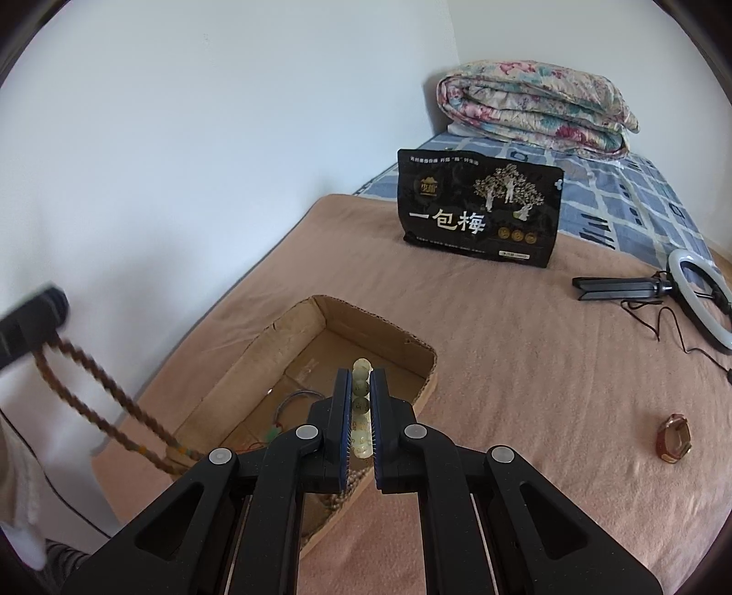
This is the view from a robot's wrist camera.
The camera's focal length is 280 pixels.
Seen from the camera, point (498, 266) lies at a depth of 0.374 m.
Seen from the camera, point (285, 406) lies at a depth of 0.291 m.
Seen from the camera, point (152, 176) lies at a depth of 0.297 m.
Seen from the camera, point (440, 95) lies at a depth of 0.759 m.
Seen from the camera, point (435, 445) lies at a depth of 0.071 m.
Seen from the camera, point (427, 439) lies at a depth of 0.074 m.
